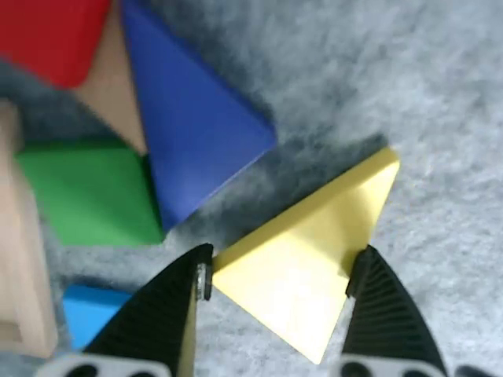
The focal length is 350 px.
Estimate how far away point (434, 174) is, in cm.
10.9
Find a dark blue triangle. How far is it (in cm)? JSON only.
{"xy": [205, 135], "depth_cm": 9.5}
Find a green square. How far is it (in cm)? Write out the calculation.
Pixel: (91, 186)
Opposite edges: (37, 198), (151, 191)
Size in pixels = sqrt((151 - 37)^2 + (198 - 191)^2) = 114 px
True size: about 3.7 cm
Depth = focal length * true size / size in pixels = 350 * 3.7 / 114 = 11.4 cm
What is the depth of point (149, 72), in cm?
8.6
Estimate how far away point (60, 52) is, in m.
0.078
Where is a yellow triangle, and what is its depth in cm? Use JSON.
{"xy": [287, 271], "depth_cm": 11.4}
